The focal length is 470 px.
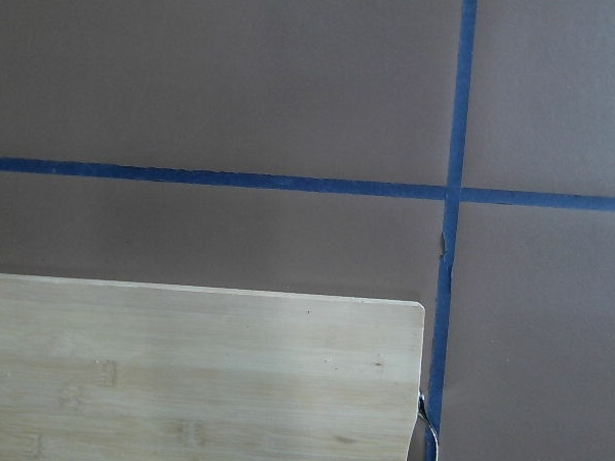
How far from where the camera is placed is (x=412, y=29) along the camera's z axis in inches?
13.36

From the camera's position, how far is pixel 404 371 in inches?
13.15

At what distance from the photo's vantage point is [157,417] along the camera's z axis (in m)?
0.336

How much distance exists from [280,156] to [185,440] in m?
0.214

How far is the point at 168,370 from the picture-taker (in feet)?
1.102

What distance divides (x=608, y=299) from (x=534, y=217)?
0.082 meters

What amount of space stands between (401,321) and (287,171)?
0.444ft

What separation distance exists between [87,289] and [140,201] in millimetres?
72

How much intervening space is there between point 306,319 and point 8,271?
0.728ft

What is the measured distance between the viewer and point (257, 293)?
1.119ft

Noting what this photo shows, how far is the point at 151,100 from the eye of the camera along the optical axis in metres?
0.345

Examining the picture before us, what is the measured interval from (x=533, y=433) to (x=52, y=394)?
35.1cm

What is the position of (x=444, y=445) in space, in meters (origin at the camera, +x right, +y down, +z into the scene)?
(0.102, 0.160, 0.349)

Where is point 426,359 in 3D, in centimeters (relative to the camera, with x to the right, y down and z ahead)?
(8.8, 9.5, 34.7)

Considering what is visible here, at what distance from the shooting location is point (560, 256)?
1.126ft

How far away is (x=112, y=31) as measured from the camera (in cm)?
34.3

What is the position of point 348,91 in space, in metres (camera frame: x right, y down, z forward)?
(0.030, -0.101, 0.342)

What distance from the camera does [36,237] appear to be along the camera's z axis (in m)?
0.349
